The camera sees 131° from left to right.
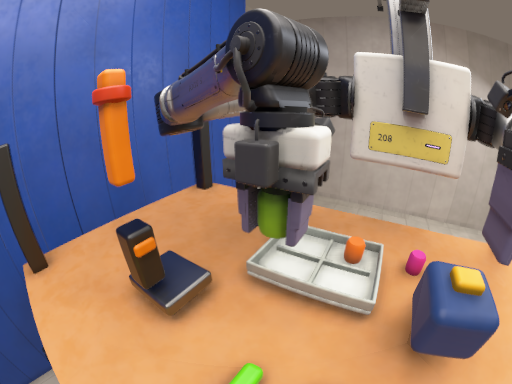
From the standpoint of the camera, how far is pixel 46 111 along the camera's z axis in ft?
1.904

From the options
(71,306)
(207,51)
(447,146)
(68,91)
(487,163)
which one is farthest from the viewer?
(487,163)

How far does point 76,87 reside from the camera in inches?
26.33

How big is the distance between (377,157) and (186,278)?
1.631 ft

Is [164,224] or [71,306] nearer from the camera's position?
[71,306]

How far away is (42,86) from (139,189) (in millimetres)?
736

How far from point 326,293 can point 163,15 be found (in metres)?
1.448

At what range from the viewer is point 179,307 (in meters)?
0.333

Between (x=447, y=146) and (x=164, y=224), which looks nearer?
(x=447, y=146)

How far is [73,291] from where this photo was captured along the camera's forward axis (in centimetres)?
34.5

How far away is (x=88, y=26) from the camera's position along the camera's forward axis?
599 millimetres

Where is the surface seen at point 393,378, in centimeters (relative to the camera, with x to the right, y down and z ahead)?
(20.2, 27.4, 20.1)

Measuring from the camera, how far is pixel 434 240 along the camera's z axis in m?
0.515

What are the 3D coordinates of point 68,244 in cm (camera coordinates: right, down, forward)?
(-57.6, 16.1, 50.2)

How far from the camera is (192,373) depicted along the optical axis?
0.238 meters

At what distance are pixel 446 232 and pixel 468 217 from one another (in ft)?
1.556

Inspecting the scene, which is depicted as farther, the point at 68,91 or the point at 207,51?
the point at 207,51

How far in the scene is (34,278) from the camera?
34.2 centimetres

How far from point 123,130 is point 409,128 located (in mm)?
555

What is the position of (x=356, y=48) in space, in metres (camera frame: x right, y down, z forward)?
(1.161, -1.657, 2.025)

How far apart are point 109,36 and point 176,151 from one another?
77.3cm

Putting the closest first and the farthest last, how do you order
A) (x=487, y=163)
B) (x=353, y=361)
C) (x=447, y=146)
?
(x=353, y=361) → (x=447, y=146) → (x=487, y=163)

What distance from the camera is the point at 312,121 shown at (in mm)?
183
